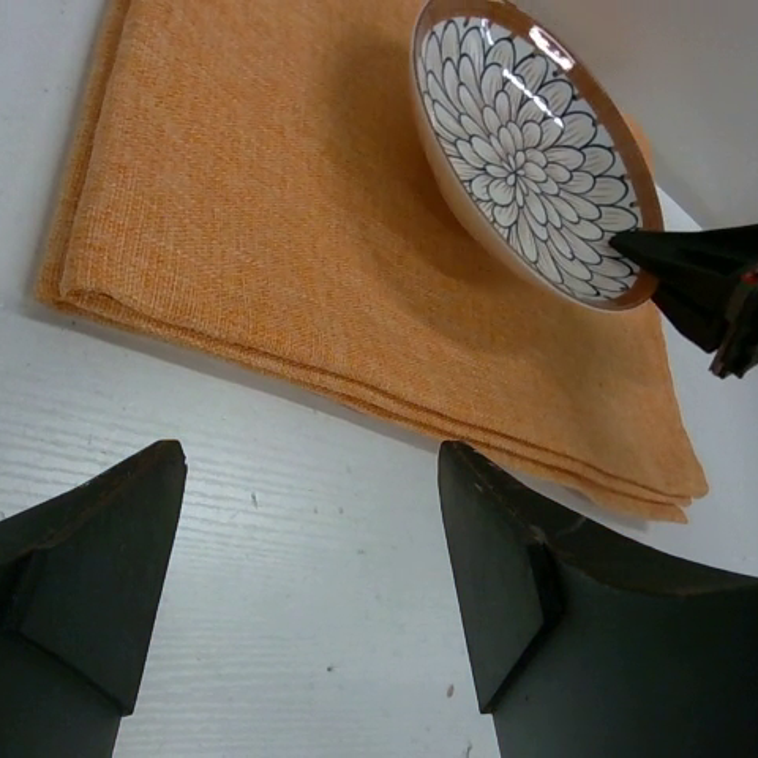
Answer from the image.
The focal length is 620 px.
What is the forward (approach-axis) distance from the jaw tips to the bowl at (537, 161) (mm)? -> 280 mm.
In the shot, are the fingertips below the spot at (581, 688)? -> No.
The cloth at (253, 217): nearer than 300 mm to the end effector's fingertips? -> Yes.
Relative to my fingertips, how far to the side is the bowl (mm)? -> Right 132 mm.
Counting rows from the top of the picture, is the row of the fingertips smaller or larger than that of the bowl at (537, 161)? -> Larger.
